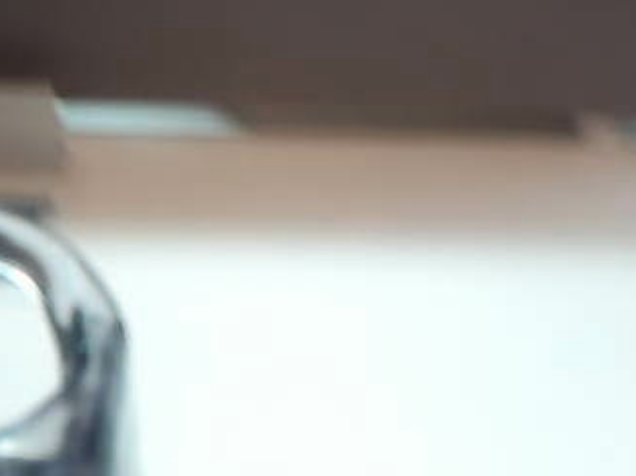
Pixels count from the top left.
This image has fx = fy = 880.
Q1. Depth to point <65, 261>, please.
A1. roughly 44.7 centimeters

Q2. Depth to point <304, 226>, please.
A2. roughly 48.2 centimeters

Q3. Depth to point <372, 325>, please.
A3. roughly 42.7 centimeters

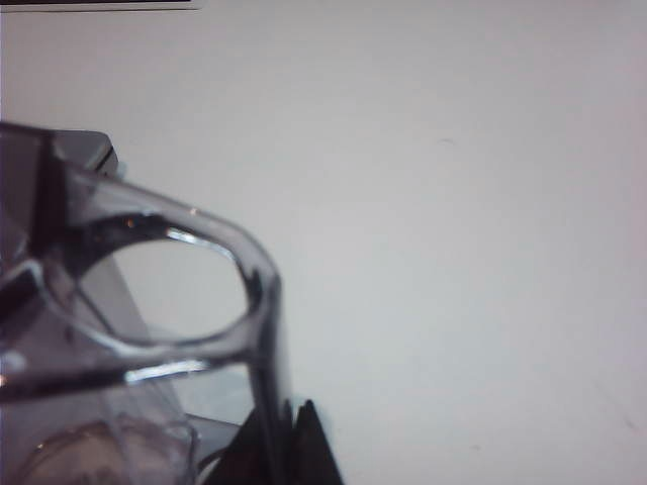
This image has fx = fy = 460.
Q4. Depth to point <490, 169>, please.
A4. roughly 23.0 centimeters

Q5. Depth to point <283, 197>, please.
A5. roughly 22.3 centimeters

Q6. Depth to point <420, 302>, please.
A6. roughly 17.6 centimeters

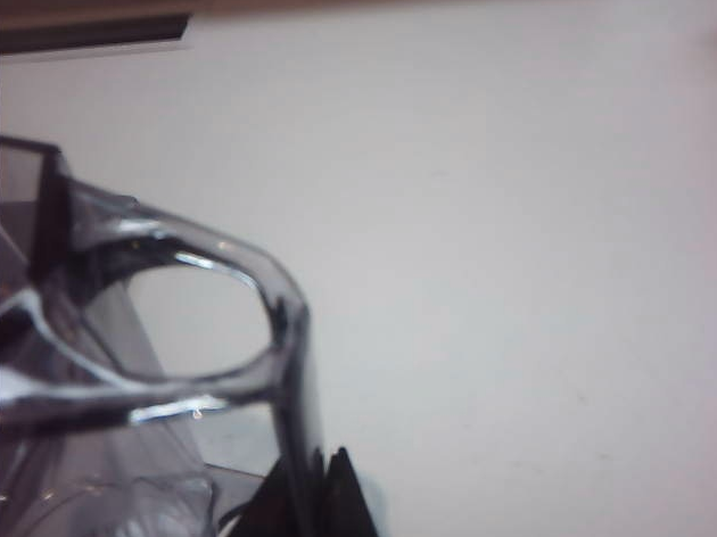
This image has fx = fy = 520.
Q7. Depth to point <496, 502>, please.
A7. roughly 18.8 centimeters

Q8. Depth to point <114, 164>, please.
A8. roughly 34.9 centimeters

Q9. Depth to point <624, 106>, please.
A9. roughly 34.1 centimeters

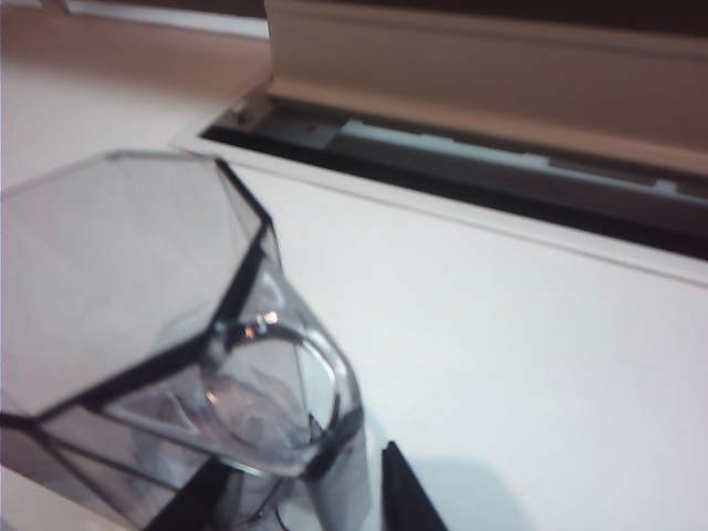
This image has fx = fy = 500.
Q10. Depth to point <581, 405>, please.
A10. roughly 18.0 centimeters

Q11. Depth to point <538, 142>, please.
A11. roughly 29.2 centimeters

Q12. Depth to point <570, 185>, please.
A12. roughly 26.3 centimeters

